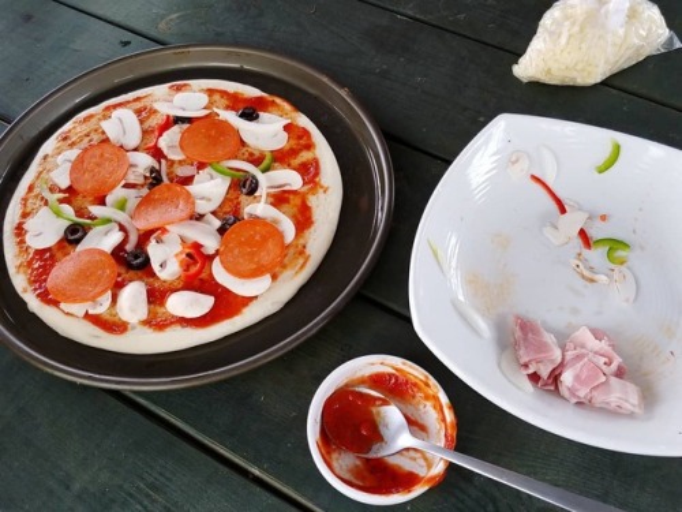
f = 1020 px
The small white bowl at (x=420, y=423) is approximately 0.095 metres in width.
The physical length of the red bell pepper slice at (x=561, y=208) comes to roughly 0.063 metres.
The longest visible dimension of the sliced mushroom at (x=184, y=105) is 0.045 metres.
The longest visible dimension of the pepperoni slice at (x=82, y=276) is 0.053 metres.
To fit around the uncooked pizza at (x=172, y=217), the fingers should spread 0.265 metres.
